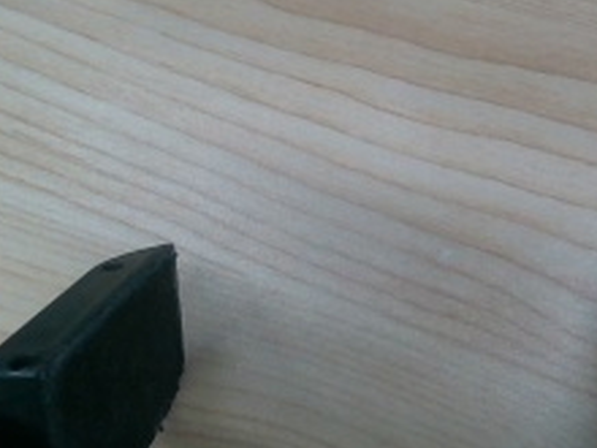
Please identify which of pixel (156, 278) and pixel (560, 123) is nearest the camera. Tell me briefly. That's pixel (156, 278).
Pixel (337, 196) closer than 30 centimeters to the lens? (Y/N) Y.
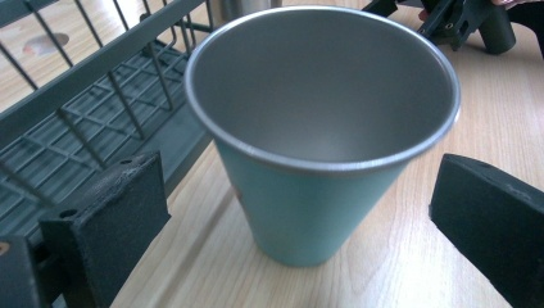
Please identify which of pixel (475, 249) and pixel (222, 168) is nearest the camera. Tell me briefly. That's pixel (475, 249).
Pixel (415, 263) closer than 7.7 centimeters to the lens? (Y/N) N.
